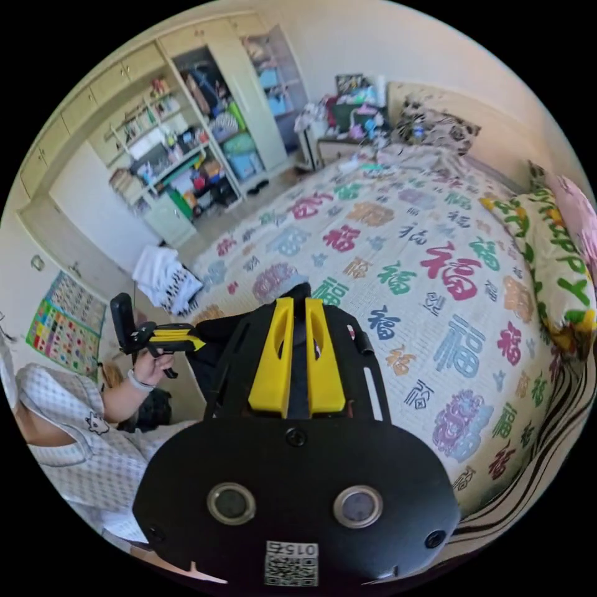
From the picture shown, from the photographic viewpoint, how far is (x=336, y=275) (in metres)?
0.527

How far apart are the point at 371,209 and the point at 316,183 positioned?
0.412m

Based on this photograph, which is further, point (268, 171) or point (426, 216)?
point (268, 171)

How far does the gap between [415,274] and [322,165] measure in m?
1.877

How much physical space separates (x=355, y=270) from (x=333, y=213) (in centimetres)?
32.5

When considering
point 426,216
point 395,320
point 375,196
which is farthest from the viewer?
point 375,196

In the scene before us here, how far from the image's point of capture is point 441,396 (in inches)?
11.57

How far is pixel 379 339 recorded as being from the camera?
0.399 meters

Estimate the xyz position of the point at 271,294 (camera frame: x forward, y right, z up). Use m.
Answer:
(0.558, -0.081, 0.028)

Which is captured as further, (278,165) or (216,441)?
(278,165)

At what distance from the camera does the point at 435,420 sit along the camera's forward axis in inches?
10.79

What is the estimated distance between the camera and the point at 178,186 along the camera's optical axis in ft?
5.549

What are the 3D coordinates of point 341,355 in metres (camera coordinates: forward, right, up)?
(0.077, 0.020, -0.024)

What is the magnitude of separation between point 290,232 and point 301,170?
187.6 cm

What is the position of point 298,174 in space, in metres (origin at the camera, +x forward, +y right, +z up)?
(1.937, 0.022, 1.688)

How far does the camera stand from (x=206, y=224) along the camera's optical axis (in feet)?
6.692

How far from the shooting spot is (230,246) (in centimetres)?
77.1

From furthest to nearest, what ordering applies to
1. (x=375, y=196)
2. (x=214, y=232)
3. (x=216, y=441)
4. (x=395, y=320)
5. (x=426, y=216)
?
(x=214, y=232)
(x=375, y=196)
(x=426, y=216)
(x=395, y=320)
(x=216, y=441)

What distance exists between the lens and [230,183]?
1855mm

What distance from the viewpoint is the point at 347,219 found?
2.092 feet

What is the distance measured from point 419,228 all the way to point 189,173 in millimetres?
2624

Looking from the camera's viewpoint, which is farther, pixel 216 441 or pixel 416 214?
pixel 416 214

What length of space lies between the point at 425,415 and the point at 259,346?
0.446 metres
